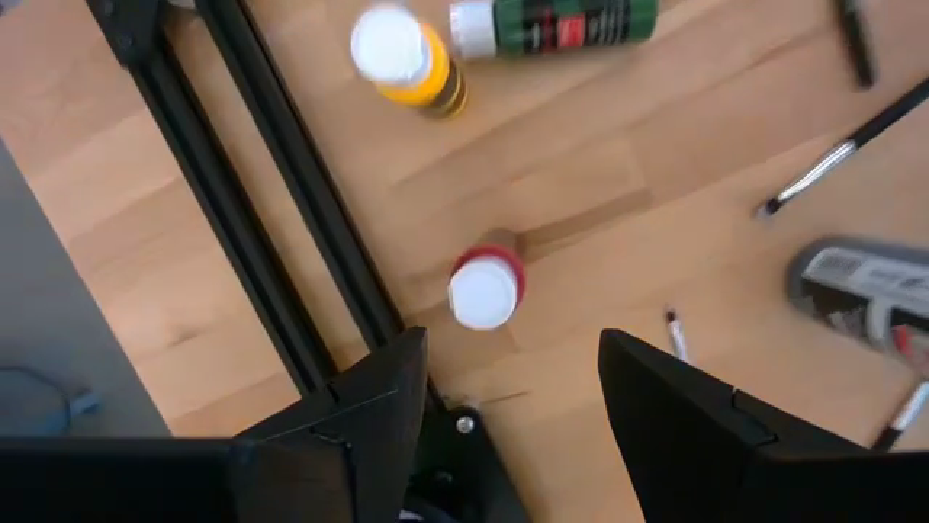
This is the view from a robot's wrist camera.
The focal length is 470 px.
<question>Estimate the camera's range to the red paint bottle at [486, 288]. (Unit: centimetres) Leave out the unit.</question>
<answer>18.2</answer>
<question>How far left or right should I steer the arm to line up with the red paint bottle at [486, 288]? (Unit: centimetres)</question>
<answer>0.3 left</answer>
